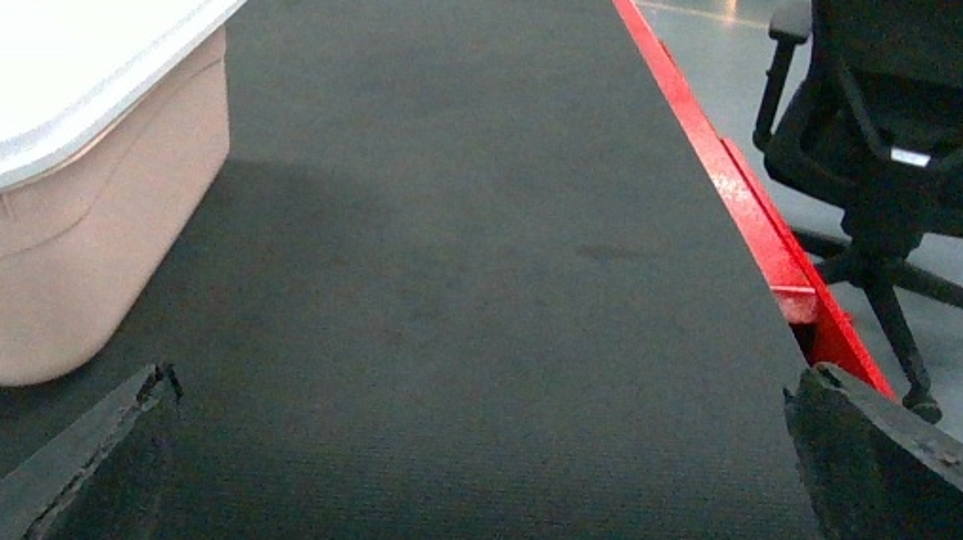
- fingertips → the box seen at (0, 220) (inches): 11.3
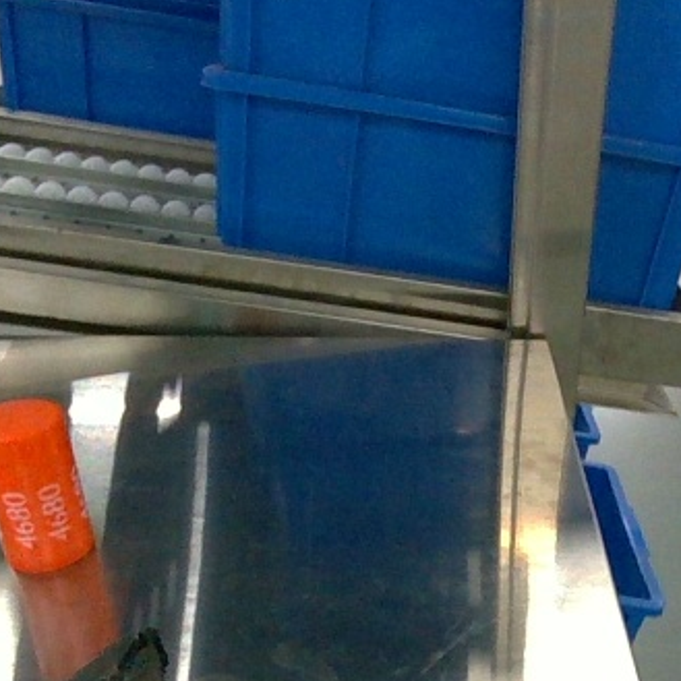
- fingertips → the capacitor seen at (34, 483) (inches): 14.9
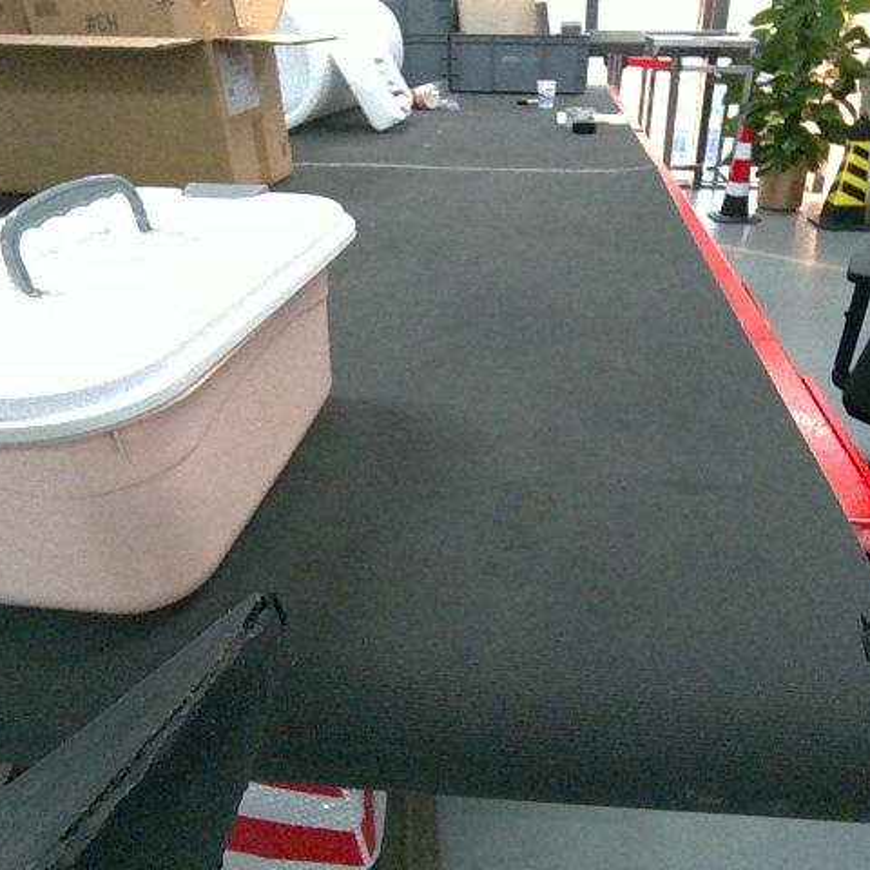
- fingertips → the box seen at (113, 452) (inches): 11.3
